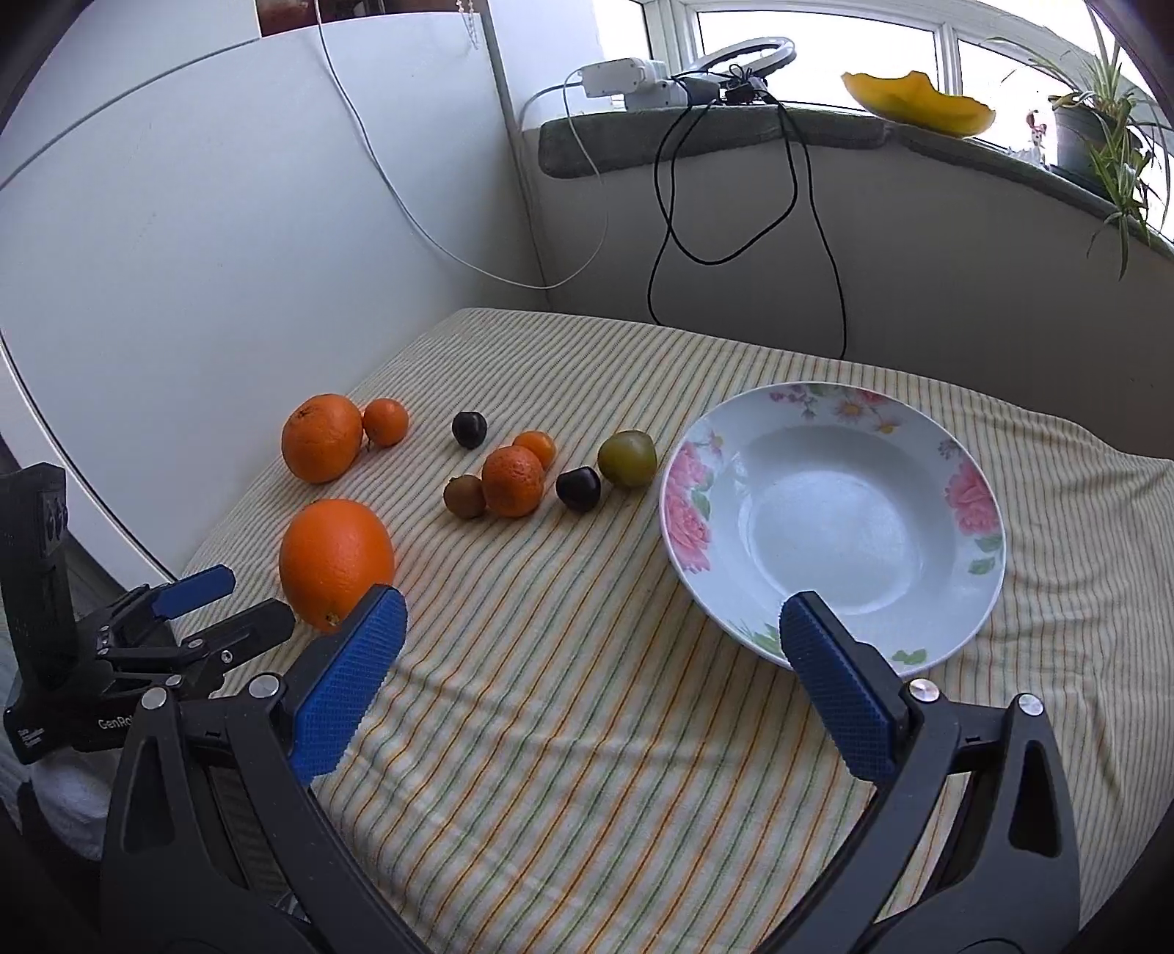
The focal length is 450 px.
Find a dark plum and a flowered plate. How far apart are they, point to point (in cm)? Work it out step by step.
Dark plum: at (578, 489), depth: about 24.0 cm
Flowered plate: at (969, 500), depth: about 16.8 cm
Difference across the image: about 19.9 cm
Depth difference = 24.0 - 16.8 = 7.2 cm
Total distance = sqrt(difference across the image^2 + depth difference^2) = sqrt(19.9^2 + 7.2^2) = 21.2 cm
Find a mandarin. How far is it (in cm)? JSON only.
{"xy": [514, 479], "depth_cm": 23.6}
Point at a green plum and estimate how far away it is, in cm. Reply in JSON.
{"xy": [626, 457], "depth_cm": 23.9}
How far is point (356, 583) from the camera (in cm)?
18.7
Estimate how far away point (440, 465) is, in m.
0.297
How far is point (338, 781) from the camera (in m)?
0.144
